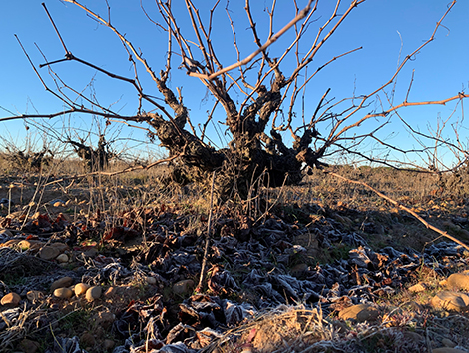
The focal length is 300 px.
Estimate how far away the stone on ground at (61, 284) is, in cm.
251.6
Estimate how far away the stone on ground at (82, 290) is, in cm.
239.1
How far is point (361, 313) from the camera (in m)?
2.033
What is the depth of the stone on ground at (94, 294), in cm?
235.0
